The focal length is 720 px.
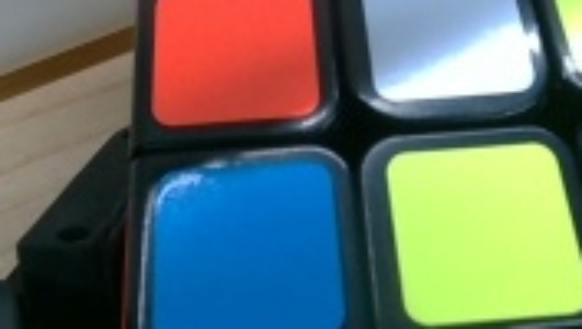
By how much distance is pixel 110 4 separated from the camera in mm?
113

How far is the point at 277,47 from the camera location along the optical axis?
6.2 cm

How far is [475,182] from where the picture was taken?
5.7 cm

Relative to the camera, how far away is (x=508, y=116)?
6.0 cm

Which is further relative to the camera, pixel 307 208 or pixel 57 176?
pixel 57 176

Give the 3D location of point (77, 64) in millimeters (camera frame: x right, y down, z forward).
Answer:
(-39, -18, 132)

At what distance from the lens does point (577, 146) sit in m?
0.058

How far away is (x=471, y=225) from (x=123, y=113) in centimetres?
8.5

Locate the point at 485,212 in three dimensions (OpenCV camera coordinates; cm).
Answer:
(1.5, 0.4, 5.6)

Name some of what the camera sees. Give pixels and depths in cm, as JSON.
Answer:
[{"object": "scrambled puzzle cube", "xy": [445, 87], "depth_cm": 6.1}]

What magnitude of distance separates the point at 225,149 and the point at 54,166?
7.3cm

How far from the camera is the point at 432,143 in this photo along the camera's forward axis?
5.8 cm

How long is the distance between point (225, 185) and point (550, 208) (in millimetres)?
26

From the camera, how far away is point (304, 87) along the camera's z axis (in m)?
0.061

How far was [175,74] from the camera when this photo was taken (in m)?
0.062

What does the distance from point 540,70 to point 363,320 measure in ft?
0.088

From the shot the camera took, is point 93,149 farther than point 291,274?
Yes
